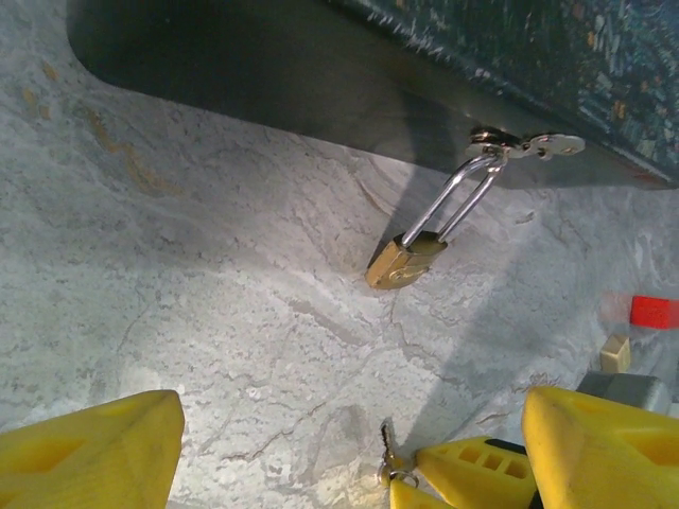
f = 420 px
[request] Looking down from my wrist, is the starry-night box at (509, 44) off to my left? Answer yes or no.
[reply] No.
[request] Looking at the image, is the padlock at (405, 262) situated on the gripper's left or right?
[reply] Right.
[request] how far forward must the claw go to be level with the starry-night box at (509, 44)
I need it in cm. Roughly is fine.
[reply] 3 cm.
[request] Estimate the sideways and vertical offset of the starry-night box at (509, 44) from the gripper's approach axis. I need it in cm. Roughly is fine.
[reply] Right: 4 cm; up: 7 cm.
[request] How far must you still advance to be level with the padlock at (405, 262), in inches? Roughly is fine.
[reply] 3 in.
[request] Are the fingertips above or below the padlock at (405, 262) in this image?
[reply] Below.
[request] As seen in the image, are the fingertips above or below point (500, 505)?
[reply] Above.
